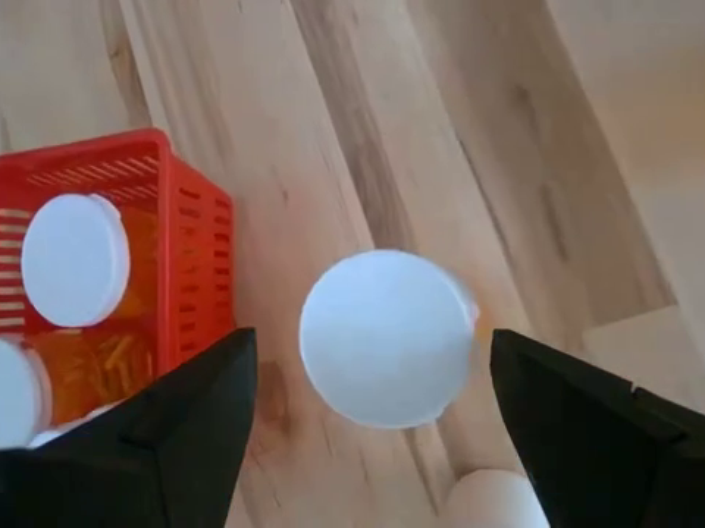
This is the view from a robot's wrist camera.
Q: Do you think the surface at (448,357) or the surface at (473,244) is closer to the camera? Tell me briefly.
A: The surface at (448,357), it seems.
Q: Say which is nearer to the lens: the surface at (529,467) or the surface at (373,473). Tell me briefly.
A: the surface at (529,467)
Q: how far away is the surface at (238,374) from the surface at (373,473)
Answer in inches. Tell me briefly.
A: Approximately 5 inches.
Q: How far is the surface at (670,134) to the surface at (529,467) (inches)? Tell me briefly.
A: It's about 5 inches.
Q: What's the camera's distance to the surface at (670,134) (inches)? Tell me briefly.
A: It's roughly 6 inches from the lens.
Q: Estimate the camera's range to the surface at (141,141). Answer in inches. Tell me briefly.
A: Approximately 6 inches.
